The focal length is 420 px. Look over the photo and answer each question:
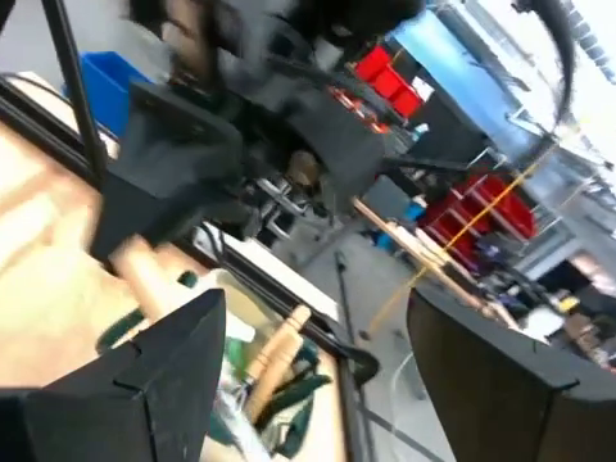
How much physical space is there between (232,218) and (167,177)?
0.065 meters

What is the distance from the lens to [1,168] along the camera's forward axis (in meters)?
0.488

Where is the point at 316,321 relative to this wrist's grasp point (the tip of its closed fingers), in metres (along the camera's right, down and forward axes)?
(0.012, 0.149, 0.665)

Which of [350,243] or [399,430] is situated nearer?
[399,430]

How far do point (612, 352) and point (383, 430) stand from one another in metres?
5.042

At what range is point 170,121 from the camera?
18.5 centimetres

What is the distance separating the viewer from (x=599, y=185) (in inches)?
196.17

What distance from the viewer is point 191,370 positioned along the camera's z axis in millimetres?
76

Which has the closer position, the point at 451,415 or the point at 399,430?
the point at 451,415

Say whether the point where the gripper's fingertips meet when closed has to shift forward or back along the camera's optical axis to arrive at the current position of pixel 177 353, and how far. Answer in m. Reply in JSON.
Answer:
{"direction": "back", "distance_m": 0.041}

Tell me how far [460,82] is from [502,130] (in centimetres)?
77.8

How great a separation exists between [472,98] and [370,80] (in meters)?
3.378

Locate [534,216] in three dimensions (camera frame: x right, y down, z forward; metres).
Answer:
(2.772, -0.182, 5.318)

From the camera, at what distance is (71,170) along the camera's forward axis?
583mm

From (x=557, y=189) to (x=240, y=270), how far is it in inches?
210.46

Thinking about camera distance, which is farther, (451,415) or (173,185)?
(173,185)

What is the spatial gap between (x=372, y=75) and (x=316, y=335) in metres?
1.740

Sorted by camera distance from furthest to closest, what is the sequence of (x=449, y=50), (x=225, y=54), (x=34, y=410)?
(x=449, y=50) → (x=225, y=54) → (x=34, y=410)

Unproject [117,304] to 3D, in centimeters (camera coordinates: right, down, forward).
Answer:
(-22.8, 8.8, 47.5)

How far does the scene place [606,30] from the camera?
3699mm

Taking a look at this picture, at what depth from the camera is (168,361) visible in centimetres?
6.5

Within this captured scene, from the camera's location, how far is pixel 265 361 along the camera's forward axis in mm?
398

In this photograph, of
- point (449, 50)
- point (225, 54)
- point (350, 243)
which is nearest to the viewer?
point (225, 54)

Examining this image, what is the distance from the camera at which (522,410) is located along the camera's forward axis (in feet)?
0.215

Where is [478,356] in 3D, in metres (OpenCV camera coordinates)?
(0.030, 0.023, 0.077)

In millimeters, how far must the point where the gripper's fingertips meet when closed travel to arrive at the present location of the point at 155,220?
102

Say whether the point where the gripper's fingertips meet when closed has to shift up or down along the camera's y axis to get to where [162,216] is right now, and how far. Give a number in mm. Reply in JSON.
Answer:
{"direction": "up", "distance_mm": 26}
